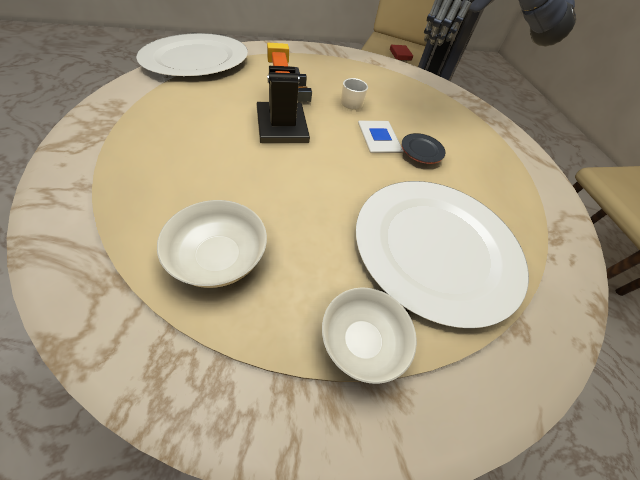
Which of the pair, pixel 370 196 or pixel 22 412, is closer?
pixel 370 196

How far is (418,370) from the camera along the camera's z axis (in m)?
0.469

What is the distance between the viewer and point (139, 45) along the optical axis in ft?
8.016

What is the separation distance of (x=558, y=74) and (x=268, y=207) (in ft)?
10.970

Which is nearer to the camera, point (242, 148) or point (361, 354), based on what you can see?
point (361, 354)

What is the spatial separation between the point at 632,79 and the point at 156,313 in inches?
128.83

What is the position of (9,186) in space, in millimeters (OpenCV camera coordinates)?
(-1537, -265, 1501)

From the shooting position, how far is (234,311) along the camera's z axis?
1.572 ft

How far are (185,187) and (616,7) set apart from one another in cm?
335.7

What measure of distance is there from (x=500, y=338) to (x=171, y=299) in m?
0.555

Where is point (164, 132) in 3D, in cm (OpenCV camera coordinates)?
(-36.0, -24.9, 70.2)

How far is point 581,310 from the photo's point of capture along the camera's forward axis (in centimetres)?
58.0

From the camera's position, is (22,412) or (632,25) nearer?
(22,412)

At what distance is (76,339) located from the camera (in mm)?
441

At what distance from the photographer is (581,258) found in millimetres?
658

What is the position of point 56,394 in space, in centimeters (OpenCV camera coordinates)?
(-89.9, 52.7, 103.5)

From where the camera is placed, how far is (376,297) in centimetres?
48.6

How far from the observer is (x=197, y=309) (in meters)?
0.474

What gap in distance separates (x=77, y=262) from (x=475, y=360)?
681mm

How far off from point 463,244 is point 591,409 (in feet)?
4.016

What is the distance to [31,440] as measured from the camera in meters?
0.958

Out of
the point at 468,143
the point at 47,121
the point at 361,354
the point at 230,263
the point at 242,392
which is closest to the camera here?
the point at 242,392

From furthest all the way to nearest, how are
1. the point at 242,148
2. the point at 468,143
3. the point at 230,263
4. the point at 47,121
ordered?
the point at 47,121 → the point at 468,143 → the point at 242,148 → the point at 230,263
